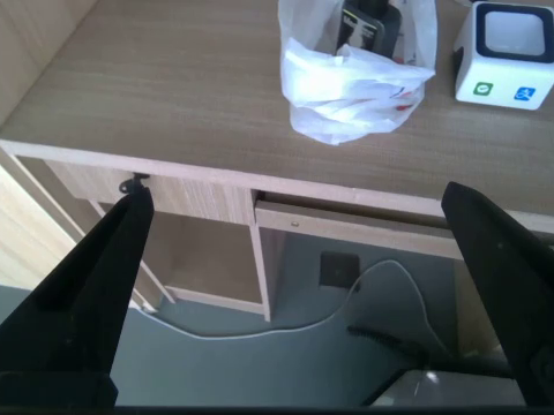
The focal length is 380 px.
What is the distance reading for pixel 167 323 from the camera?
1011 millimetres

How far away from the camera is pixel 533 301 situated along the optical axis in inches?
3.43

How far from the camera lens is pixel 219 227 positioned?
1031 mm

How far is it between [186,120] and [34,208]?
0.30 m

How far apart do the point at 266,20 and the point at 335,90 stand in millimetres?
258

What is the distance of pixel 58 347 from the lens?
7.2 cm

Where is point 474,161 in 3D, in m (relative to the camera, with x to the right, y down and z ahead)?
(0.215, -0.049, 0.419)

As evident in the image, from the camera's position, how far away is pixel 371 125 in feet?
1.26

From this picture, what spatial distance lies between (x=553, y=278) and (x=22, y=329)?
0.11m

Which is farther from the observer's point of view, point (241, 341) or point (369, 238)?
point (241, 341)

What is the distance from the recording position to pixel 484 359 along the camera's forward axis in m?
0.91

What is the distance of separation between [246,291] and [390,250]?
17.43 inches

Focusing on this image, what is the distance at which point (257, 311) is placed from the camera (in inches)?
39.24

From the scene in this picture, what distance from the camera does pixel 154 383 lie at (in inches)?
36.78

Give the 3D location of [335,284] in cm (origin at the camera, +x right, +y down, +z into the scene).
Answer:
(16.2, 21.3, 104.9)

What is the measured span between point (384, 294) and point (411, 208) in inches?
27.37

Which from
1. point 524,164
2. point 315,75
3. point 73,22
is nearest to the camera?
point 315,75

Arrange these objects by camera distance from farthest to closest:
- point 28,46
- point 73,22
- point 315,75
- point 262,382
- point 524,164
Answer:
1. point 262,382
2. point 73,22
3. point 28,46
4. point 524,164
5. point 315,75

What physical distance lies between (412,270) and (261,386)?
0.52m

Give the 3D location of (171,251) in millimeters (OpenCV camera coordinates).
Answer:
(-266, 113, 943)

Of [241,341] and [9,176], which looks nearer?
[9,176]

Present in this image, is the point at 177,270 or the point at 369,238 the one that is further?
the point at 177,270

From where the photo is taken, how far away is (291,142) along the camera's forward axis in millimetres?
432
